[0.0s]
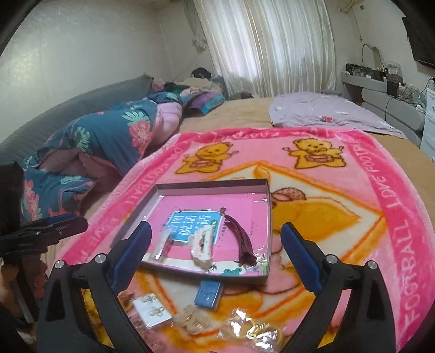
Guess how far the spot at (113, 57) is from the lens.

137.1 centimeters.

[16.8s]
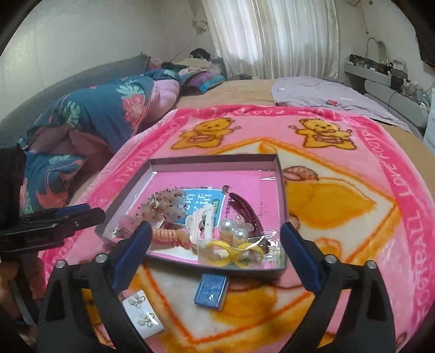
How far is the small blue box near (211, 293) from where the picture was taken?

15.1 centimeters.

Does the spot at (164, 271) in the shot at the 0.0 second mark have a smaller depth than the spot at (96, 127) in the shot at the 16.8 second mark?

Yes.

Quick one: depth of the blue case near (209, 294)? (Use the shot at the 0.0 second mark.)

18.9 centimeters.

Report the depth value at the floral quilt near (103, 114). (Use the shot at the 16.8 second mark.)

44.5 centimeters.

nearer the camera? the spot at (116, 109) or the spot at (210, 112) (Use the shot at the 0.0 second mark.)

The spot at (116, 109).

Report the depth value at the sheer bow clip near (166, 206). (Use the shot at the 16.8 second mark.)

24.6 centimeters.

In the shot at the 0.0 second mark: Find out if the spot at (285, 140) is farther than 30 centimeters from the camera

Yes.

